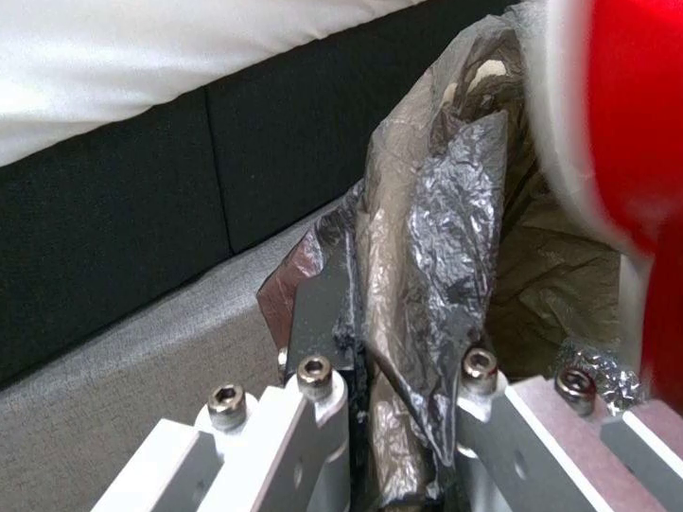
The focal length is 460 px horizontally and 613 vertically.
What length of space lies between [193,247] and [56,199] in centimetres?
12.8

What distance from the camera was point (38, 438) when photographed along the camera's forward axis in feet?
1.407

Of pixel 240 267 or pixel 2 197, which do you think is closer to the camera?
pixel 2 197

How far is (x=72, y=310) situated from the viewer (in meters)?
0.407

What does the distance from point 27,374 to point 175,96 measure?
235 millimetres

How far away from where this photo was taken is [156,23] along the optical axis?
1.078 ft

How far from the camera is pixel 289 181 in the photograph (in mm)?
487

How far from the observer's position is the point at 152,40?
0.332 m

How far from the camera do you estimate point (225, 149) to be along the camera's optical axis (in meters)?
0.426

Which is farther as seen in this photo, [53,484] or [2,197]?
[53,484]

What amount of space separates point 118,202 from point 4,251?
0.086 m

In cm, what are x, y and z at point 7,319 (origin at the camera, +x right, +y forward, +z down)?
(-27.5, 37.6, 3.9)

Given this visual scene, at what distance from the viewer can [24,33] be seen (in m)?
0.286

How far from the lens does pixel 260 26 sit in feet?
1.230

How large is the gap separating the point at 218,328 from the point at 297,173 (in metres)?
0.145

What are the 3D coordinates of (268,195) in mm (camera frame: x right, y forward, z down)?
(-76, 481, -47)

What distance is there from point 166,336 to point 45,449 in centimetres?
13.5

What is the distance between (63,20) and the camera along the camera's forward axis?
295mm

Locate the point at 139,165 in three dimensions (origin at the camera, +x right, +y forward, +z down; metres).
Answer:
(-0.170, 0.384, -0.057)
